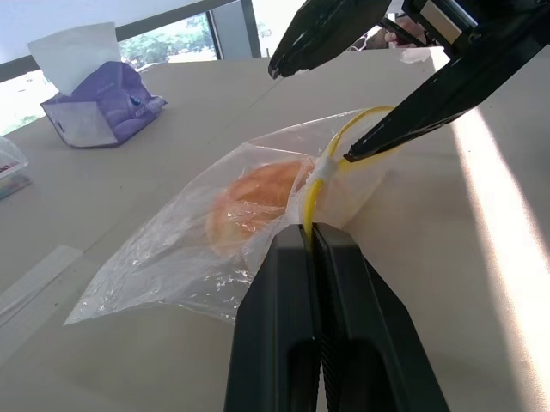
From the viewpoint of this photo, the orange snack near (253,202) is 19.3cm away.
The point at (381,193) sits 24.2cm from the camera.
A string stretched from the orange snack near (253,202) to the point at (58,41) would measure 35.4cm.
